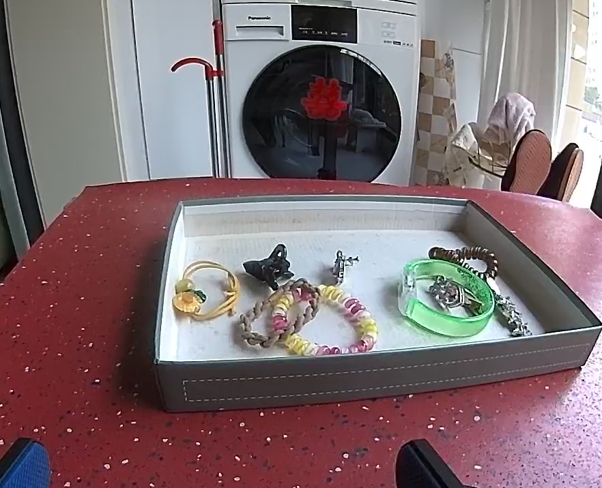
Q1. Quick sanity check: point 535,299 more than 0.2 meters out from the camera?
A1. Yes.

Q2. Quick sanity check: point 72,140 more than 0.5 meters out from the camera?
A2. Yes.

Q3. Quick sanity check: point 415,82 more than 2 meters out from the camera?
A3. No.

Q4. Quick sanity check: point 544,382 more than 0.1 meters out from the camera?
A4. Yes.

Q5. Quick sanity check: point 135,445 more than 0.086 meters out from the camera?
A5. Yes.

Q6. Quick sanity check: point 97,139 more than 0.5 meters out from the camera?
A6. Yes.

